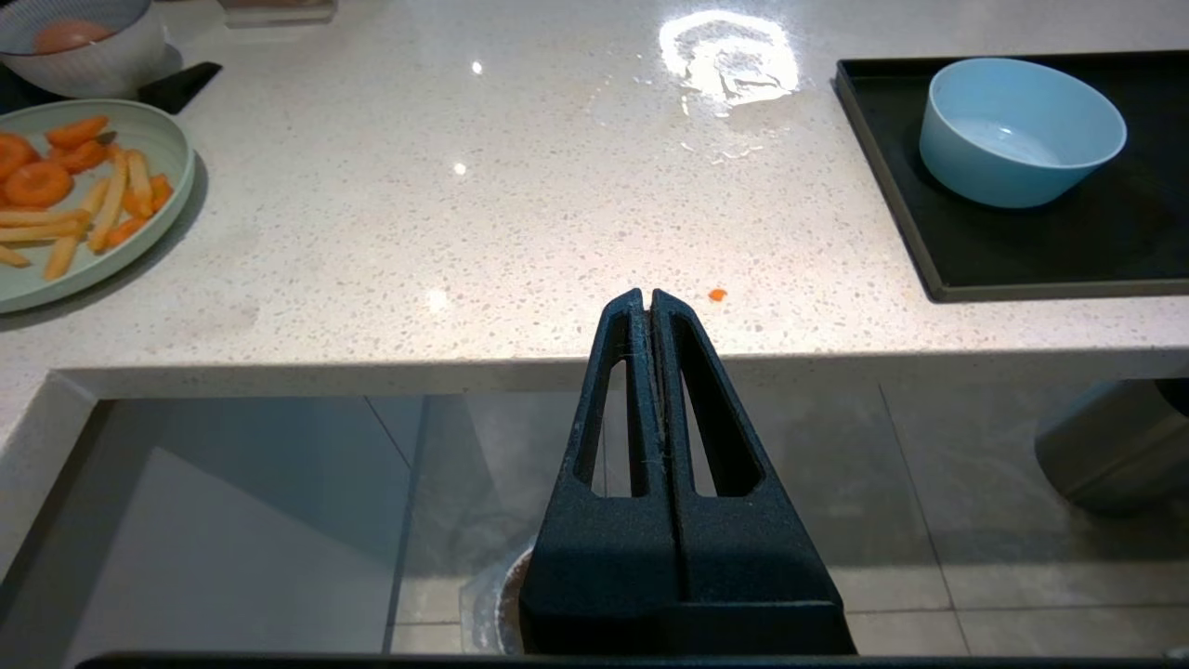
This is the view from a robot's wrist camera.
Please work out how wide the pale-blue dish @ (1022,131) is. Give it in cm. The real width of the pale-blue dish @ (1022,131) is roughly 11.9 cm.
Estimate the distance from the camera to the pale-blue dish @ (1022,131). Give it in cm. The depth of the pale-blue dish @ (1022,131) is 44.8 cm.
